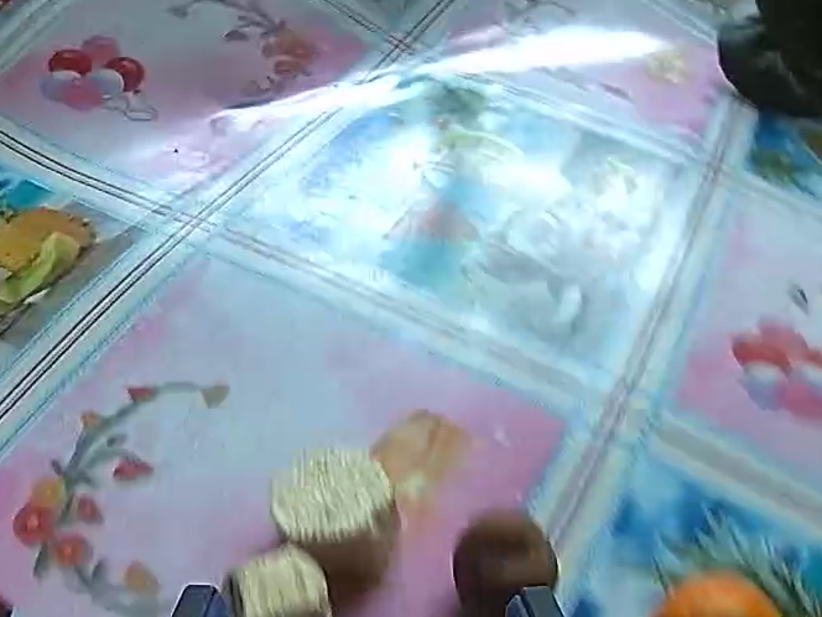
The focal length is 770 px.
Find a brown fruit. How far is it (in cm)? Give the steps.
Location: (504, 556)
Opposite edges: (459, 592), (542, 532)
Size in pixels = √((542 - 459)² + (592 - 532)²) = 102 px
True size ≈ 2.2 cm
Depth = focal length × true size / size in pixels = 770 × 2.2 / 102 = 16.6 cm
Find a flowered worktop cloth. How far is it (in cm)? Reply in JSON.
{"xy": [365, 138], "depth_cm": 28.0}
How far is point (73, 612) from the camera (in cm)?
16.9
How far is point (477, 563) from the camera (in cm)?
16.0
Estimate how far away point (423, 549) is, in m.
0.181
